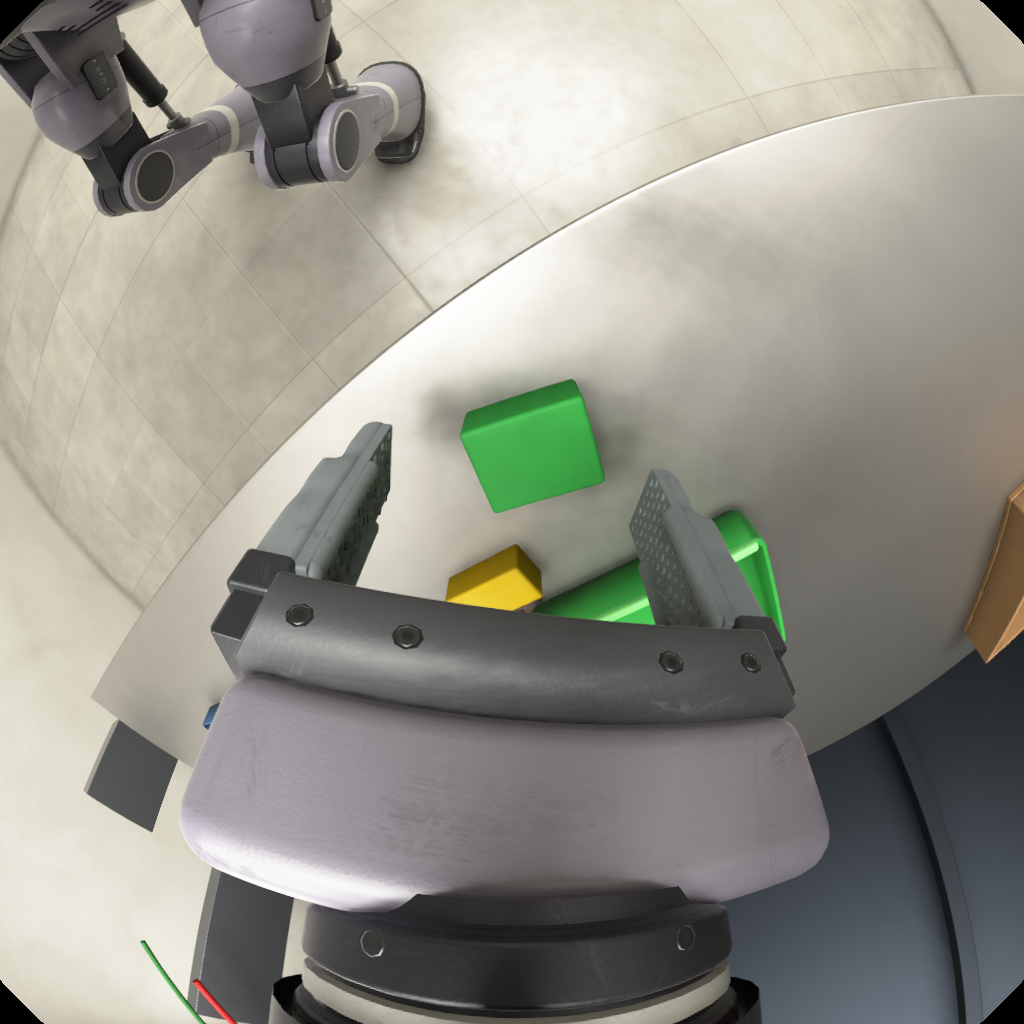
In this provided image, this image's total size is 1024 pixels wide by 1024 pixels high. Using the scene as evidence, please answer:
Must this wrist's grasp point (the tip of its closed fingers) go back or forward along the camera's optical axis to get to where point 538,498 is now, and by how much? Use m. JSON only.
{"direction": "forward", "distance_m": 0.022}

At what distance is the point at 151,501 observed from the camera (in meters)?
1.11

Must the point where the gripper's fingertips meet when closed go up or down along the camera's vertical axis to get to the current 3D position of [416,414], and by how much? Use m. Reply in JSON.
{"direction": "up", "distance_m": 0.031}

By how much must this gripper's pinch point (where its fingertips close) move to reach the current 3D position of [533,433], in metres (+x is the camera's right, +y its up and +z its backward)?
(0.006, 0.017, -0.005)

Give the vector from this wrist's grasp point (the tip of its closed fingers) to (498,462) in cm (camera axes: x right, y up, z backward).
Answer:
(-0.8, 0.7, -1.2)

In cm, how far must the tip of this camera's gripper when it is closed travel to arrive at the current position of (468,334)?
6.4

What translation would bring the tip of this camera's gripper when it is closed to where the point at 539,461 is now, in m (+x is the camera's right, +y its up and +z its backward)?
(0.008, 0.007, -0.012)

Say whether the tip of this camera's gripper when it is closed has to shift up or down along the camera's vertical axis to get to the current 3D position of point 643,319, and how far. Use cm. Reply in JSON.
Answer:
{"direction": "up", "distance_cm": 6.7}

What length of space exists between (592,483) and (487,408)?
2.13 inches

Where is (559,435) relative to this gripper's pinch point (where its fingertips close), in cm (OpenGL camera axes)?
(1.6, 1.7, -0.5)

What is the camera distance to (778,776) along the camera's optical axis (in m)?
0.05

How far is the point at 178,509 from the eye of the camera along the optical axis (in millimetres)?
1128

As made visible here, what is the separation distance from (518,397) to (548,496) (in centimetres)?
4.3

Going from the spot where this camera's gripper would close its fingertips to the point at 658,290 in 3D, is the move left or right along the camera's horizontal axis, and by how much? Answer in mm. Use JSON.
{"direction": "right", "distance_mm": 57}

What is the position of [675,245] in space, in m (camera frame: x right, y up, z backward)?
(0.066, 0.107, -0.135)

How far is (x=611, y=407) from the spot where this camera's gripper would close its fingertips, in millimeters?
59

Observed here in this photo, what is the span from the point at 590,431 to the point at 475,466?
0.05 metres

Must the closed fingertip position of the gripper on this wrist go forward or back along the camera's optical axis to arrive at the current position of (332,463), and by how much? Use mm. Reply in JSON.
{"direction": "back", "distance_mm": 41}

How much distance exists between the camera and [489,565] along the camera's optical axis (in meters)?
0.22

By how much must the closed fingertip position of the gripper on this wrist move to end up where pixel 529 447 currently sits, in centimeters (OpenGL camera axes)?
(0.4, 1.2, -0.8)
